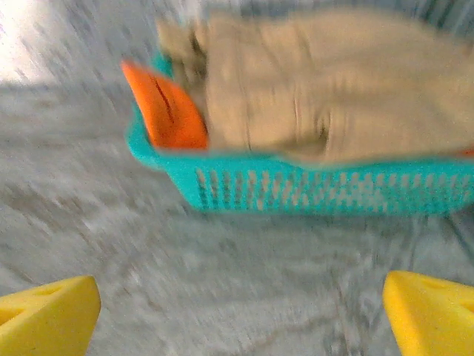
right or left: to end up in the horizontal centre of the frame, which way does the tan cloth at 333,85 move?
Answer: left
Quick one: left or right to back the gripper off from the basket at 250,183?
Answer: left
What vertical direction in the picture is the tan cloth at 333,85 from the basket at 250,183, up or down?
Answer: up
